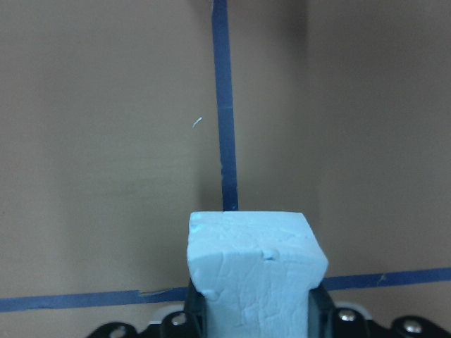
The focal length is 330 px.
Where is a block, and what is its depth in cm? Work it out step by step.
Location: (256, 262)
Edges: (190, 274), (323, 274)
Size in pixels = 323 - 190 = 133 px
Real size ~ 5.3 cm
Distance from the camera = focal length * real size / size in pixels = 330 * 5.3 / 133 = 13.2 cm
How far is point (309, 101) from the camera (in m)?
0.201
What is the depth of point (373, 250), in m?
0.218
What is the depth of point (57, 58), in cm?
19.4
